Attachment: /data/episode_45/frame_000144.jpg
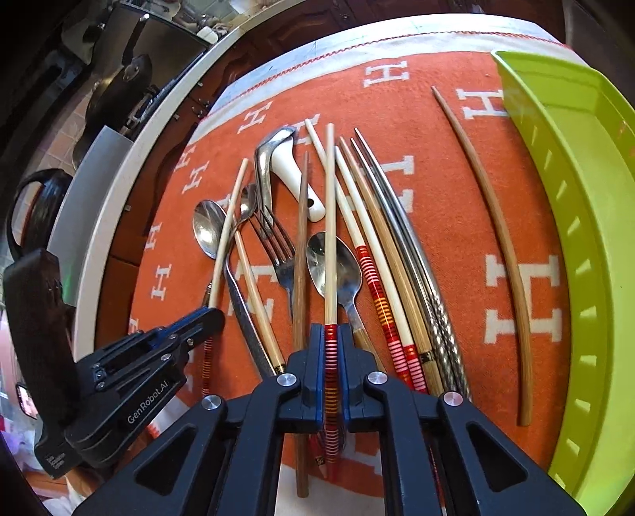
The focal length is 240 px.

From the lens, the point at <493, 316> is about 96 mm away.
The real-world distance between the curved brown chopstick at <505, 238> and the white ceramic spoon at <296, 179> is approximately 143 mm.
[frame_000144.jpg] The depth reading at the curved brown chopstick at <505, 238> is 99 mm.
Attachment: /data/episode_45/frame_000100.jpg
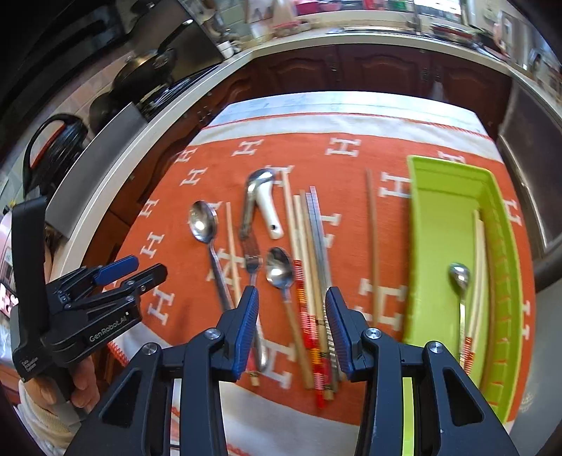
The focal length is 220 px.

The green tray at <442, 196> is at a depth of 216 mm.
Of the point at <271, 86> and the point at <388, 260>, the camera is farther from the point at <271, 86>.
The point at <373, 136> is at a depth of 299 mm.
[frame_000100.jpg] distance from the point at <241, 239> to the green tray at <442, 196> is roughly 261 mm
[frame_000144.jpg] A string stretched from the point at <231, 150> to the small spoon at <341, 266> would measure 224 mm.
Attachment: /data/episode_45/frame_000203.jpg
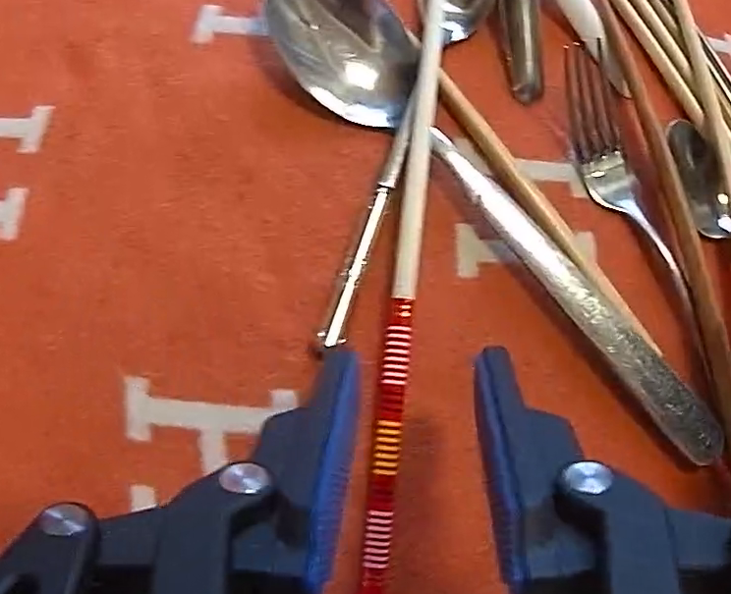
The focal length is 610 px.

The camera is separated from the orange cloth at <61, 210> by 159 mm.
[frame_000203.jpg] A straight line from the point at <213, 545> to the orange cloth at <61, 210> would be 124 mm long.
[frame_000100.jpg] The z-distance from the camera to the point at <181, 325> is 226 mm.
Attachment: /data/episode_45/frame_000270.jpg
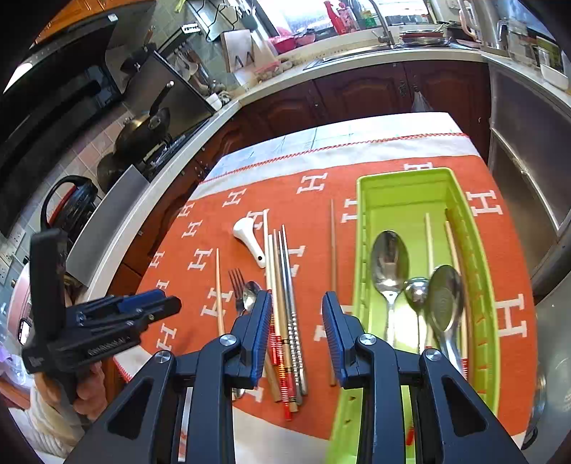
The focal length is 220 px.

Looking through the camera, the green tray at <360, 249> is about 189 mm away.
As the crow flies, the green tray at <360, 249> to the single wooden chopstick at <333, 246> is 71 mm.
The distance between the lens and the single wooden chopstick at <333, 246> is 259 mm.
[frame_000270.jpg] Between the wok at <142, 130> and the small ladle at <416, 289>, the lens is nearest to the small ladle.
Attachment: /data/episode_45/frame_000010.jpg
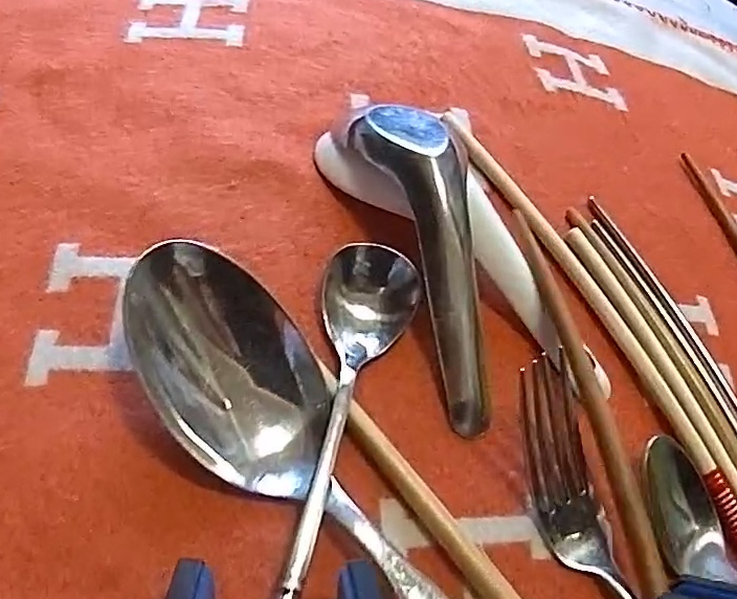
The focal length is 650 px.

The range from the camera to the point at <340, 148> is 199 mm.
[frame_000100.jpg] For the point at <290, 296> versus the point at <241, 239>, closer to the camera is the point at <290, 296>.
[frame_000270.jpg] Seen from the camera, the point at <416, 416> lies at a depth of 46 mm.
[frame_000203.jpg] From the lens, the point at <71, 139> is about 164 mm away.
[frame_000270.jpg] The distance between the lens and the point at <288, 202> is 355 mm.
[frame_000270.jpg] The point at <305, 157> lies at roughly 425 mm from the camera.
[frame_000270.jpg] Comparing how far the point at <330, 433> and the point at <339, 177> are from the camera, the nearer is the point at <330, 433>.
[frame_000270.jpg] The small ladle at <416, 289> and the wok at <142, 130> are 890 mm apart.
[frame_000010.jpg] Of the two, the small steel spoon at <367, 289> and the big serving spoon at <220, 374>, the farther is the small steel spoon.
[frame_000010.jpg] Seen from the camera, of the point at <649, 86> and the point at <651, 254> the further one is the point at <649, 86>.
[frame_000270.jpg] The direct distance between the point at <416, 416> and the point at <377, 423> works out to 28 mm.
